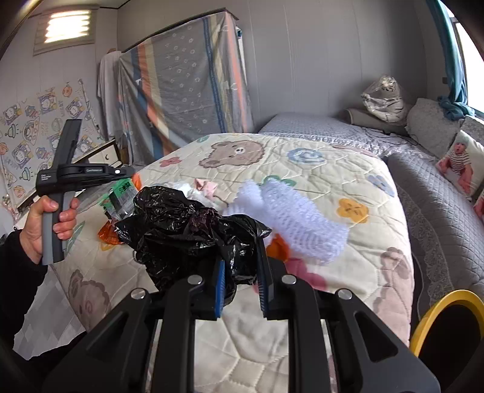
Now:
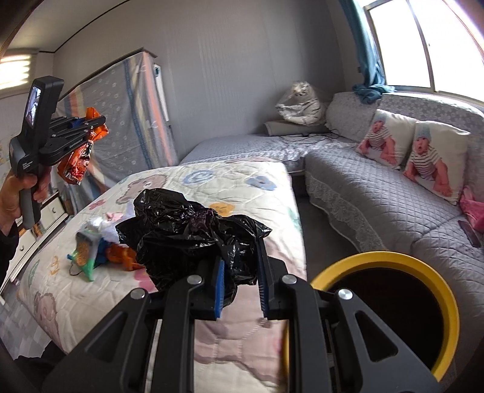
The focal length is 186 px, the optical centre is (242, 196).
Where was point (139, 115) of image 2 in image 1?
[217, 75]
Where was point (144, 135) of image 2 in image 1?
[221, 95]
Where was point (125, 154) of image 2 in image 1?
[197, 112]
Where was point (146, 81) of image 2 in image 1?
[228, 41]
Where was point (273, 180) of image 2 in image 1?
[390, 184]
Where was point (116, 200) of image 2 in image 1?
[199, 161]
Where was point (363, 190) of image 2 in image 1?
[444, 214]
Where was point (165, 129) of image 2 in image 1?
[244, 93]
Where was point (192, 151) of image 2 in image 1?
[271, 122]
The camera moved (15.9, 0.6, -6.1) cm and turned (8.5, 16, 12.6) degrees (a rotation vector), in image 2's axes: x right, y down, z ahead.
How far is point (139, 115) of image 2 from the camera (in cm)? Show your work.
Same point in image 1: (217, 75)
Lens distortion: too large to triangulate
Estimated depth: about 145.9 cm
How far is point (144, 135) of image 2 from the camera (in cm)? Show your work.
Same point in image 1: (221, 95)
Lens distortion: too large to triangulate
Estimated depth: about 154.5 cm
